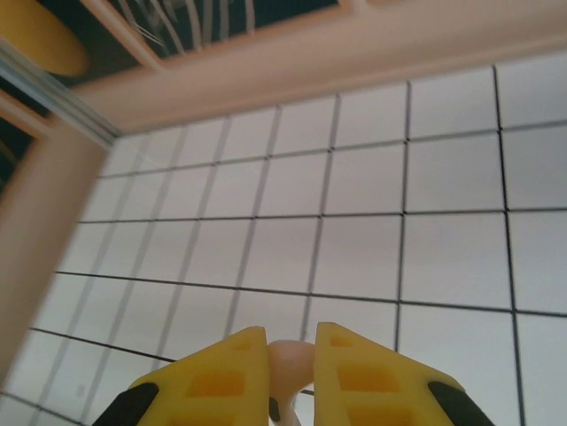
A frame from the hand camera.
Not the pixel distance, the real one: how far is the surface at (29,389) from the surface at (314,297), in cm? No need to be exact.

48 centimetres

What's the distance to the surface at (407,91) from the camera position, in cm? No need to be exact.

47 centimetres

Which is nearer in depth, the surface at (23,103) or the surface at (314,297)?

the surface at (314,297)

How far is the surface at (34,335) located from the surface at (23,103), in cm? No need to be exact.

43 centimetres

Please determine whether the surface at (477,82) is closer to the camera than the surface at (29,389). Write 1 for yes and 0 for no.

1

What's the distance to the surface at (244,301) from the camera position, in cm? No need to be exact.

44 centimetres

